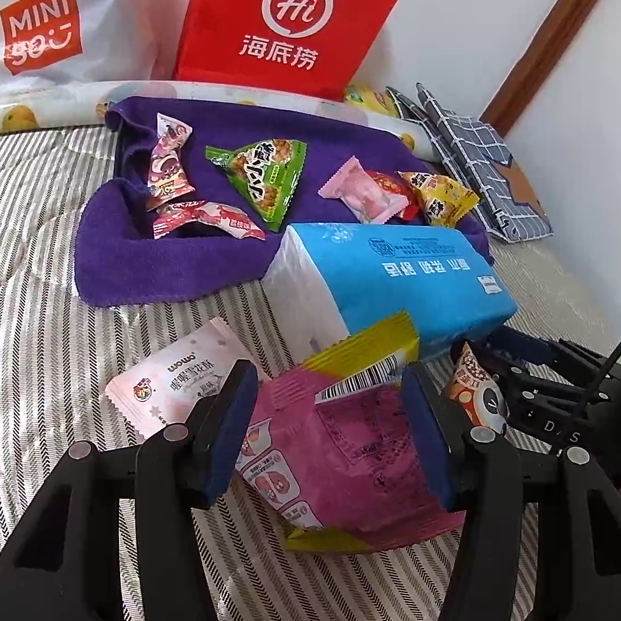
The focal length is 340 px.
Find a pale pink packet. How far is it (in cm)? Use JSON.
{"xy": [371, 204], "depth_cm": 29.4}
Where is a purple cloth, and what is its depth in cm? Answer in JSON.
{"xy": [121, 266], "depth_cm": 15.0}
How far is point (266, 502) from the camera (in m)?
0.130
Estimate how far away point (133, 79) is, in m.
0.270
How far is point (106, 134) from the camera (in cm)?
25.3
